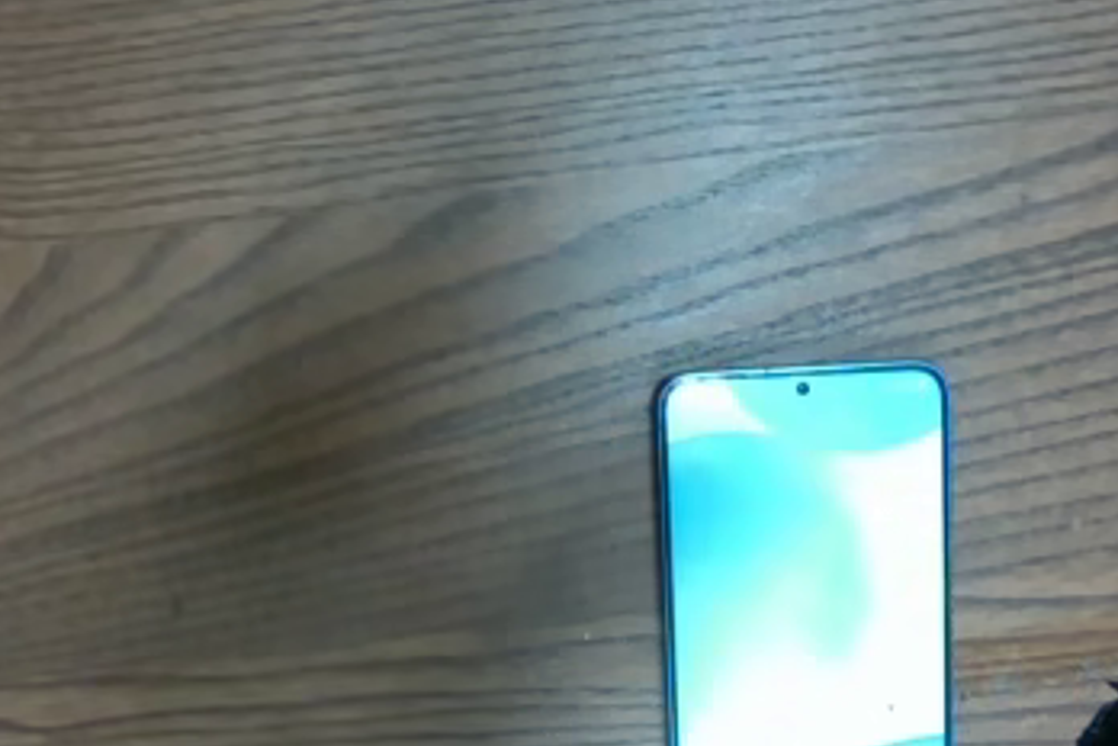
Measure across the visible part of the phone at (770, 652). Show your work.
True size: about 7.4 cm
Endpoints: (668, 657), (948, 646)
Size in pixels = sqrt((948 - 668)^2 + (657 - 646)^2) = 280 px
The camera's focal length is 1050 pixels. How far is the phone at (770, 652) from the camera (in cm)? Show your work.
Distance from the camera = focal length * true size / size in pixels = 1050 * 7.4 / 280 = 27.8 cm
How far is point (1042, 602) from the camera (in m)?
0.283
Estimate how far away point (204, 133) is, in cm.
27.7
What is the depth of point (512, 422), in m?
0.283
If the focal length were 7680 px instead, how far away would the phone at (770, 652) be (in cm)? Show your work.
Distance from the camera = focal length * true size / size in pixels = 7680 * 7.4 / 280 = 203.0 cm
